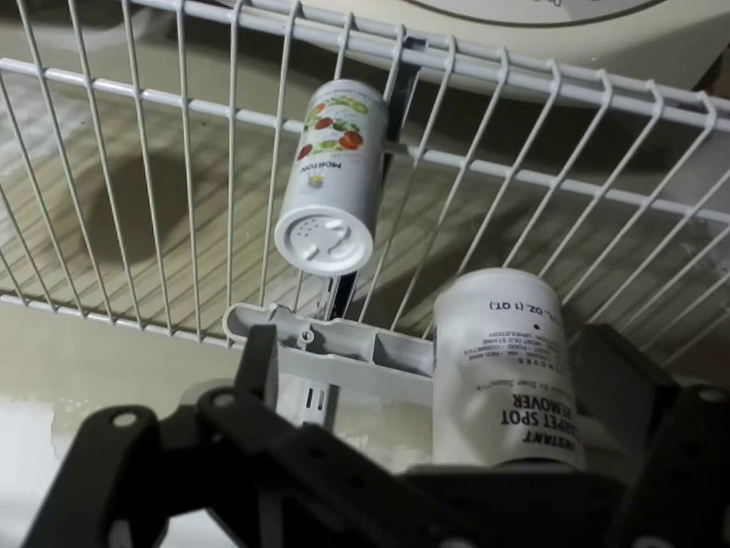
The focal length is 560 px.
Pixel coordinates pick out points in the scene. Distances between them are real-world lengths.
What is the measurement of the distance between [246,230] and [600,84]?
0.410 meters

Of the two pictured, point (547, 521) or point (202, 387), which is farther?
point (202, 387)

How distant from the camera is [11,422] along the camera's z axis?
16.85 inches

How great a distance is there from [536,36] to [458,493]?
1.287 ft

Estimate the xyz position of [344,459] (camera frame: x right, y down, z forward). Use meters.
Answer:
(-0.003, 0.030, 0.089)

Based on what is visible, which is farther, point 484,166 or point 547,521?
point 484,166

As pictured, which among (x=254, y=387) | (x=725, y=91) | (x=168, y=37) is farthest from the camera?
(x=725, y=91)

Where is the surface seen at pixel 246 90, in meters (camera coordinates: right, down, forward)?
(-0.155, -0.239, 0.719)

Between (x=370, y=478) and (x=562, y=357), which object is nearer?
(x=370, y=478)

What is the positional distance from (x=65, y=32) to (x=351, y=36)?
675 millimetres

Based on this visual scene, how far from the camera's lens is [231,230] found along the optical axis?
1.512 feet

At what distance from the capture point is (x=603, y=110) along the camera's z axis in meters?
0.269

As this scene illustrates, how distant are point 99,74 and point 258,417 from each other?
0.741m

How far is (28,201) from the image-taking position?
1.808 ft

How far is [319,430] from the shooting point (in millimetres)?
97

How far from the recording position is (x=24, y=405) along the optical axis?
0.437m

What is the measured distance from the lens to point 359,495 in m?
0.082

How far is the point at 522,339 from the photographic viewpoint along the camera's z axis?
31.6 cm

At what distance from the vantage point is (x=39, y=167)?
58.6 centimetres

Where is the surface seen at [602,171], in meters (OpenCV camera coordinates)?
(0.316, -0.137, 0.773)

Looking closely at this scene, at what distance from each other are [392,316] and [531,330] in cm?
27.3

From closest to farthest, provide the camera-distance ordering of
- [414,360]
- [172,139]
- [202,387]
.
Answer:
[414,360]
[202,387]
[172,139]

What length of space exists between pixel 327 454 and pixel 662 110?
252 mm
